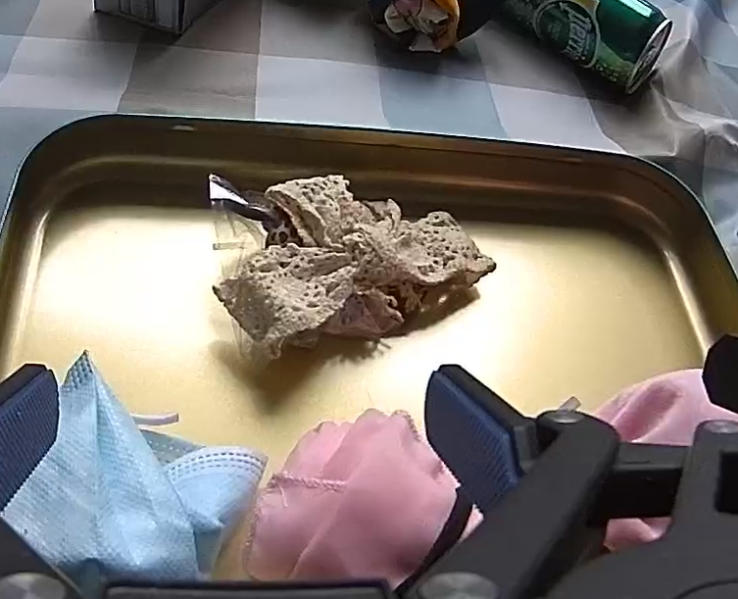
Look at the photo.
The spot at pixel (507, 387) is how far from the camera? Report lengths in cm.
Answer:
Estimated at 28.3 cm.
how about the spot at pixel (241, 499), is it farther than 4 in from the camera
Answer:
yes
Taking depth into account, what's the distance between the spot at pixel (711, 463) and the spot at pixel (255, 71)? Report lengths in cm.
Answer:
Straight line: 31.4 cm.
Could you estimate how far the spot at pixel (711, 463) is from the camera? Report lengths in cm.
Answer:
That's 9.0 cm.
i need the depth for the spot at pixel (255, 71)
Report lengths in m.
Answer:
Estimated at 0.353 m.
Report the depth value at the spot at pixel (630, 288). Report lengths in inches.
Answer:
The spot at pixel (630, 288) sits about 12.9 in away.
